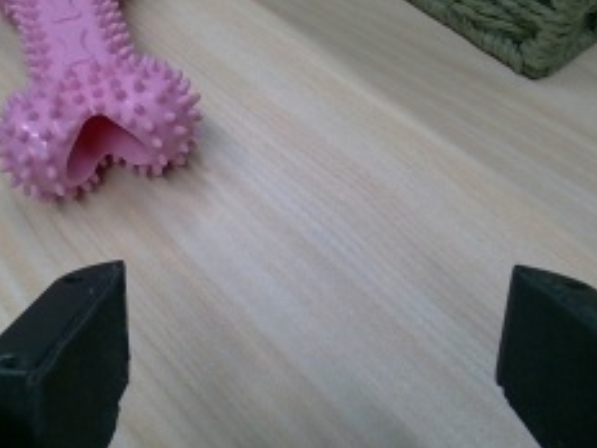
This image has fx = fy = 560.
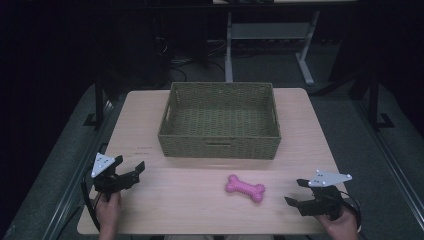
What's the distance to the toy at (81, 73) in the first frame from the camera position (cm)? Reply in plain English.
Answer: The depth of the toy at (81, 73) in the first frame is 15.5 centimeters.
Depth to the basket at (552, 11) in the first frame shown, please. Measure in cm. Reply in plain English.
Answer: Looking through the camera, the basket at (552, 11) in the first frame shown is about 18.0 centimeters away.
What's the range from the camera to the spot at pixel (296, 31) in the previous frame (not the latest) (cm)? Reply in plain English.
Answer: The z-distance from the camera to the spot at pixel (296, 31) in the previous frame (not the latest) is 20.8 centimeters.
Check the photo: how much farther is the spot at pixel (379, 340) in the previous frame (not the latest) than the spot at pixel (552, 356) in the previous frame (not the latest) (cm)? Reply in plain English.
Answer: With the spot at pixel (552, 356) in the previous frame (not the latest) set to zero depth, the spot at pixel (379, 340) in the previous frame (not the latest) sits at 5.8 centimeters.
